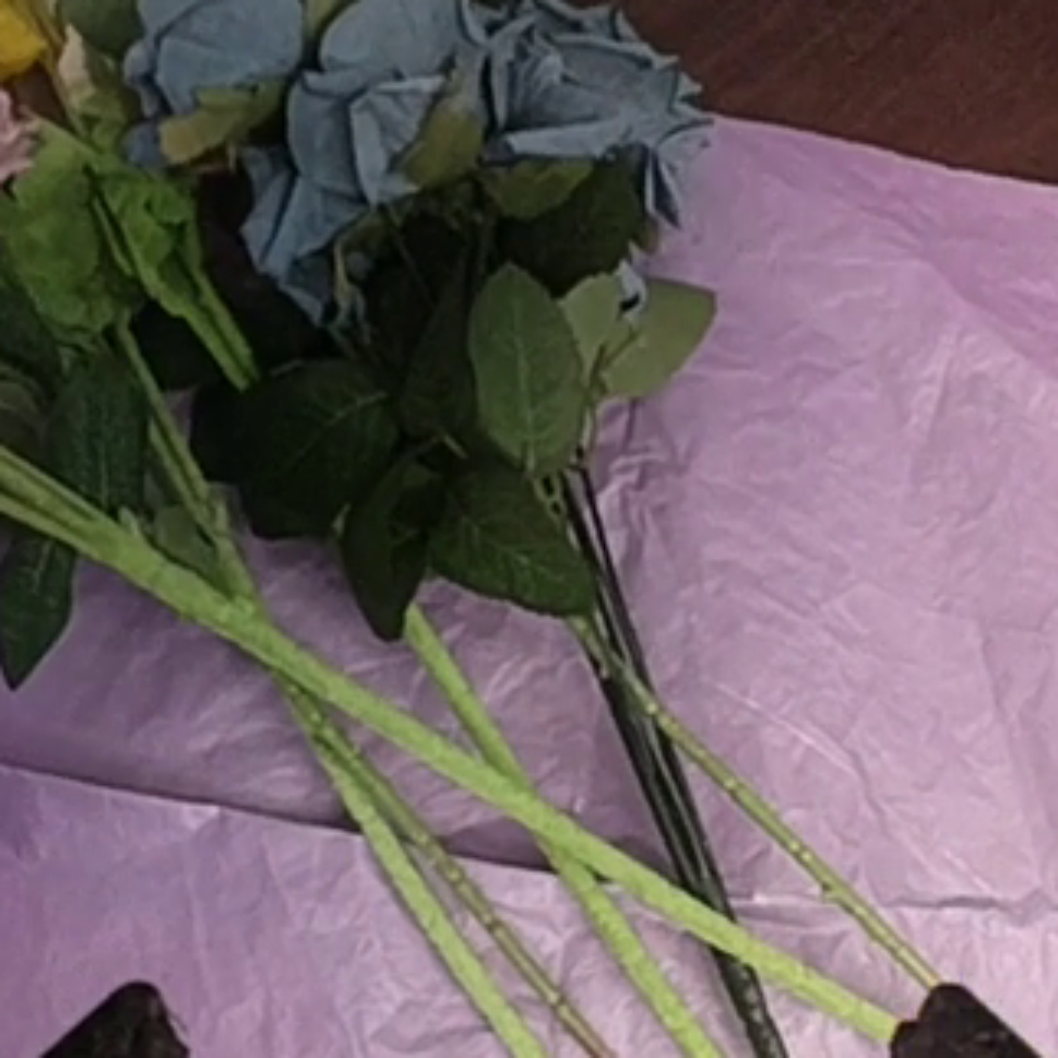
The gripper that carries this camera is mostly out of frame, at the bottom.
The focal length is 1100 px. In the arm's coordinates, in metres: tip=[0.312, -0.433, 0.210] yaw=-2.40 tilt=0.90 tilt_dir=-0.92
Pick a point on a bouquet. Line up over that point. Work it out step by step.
Bouquet: pixel (365, 139)
Spot straight below the gripper: (459, 1017)
Offset right in the image ≈ -0.032 m
Offset up in the image ≈ 0.189 m
Image right, in the arm's axes = (cos(yaw), sin(yaw)) = (cos(-2.40), sin(-2.40)) = (-0.737, -0.675)
Image up, in the arm's axes = (-sin(yaw), cos(yaw)) = (0.675, -0.737)
Move = offset right × image right + offset up × image up = -0.032 × (-0.737, -0.675) + 0.189 × (0.675, -0.737) = (0.151, -0.118) m
New position = tip + move = (0.312, -0.433) + (0.151, -0.118) = (0.463, -0.551) m
Distance to move = √(0.151² + (-0.118)²) = 0.192 m
Already lined up (within 0.02 m)? 0.192 ≥ 0.02, so no
